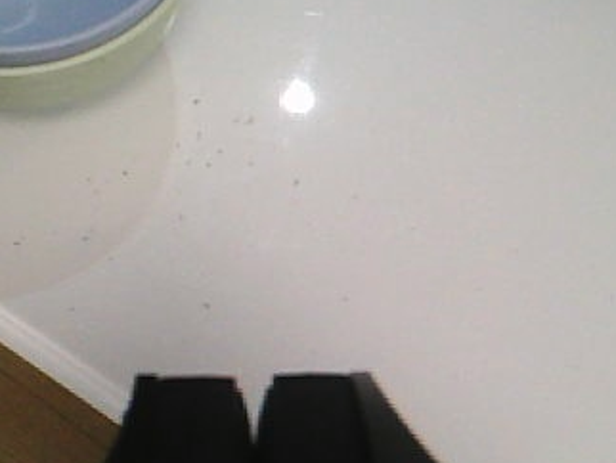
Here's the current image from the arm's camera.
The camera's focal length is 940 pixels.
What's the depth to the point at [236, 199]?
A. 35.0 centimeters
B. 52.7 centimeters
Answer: A
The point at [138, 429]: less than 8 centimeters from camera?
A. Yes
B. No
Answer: B
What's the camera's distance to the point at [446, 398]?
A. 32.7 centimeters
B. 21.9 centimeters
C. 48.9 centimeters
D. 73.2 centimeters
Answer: A
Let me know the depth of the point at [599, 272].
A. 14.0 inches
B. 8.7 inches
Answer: A
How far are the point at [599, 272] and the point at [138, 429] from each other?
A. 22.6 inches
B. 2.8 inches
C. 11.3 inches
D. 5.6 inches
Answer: C
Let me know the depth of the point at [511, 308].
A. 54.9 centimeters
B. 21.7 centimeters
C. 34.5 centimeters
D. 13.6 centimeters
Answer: C
